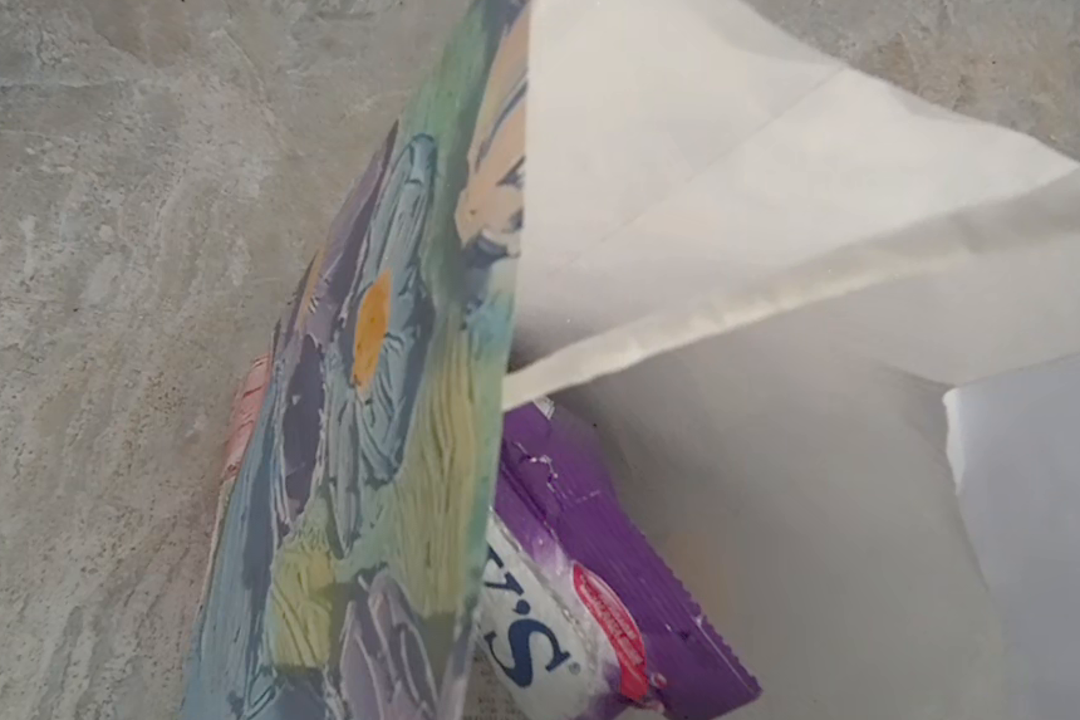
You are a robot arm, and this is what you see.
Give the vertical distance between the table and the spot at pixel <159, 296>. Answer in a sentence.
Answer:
Its height is 0 cm.
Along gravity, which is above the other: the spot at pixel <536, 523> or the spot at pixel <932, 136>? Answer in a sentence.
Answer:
It's the spot at pixel <932, 136>.
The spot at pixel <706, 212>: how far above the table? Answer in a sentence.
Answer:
Its height is 23 cm.
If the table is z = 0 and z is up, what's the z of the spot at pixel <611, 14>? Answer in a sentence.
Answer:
Its height is 26 cm.
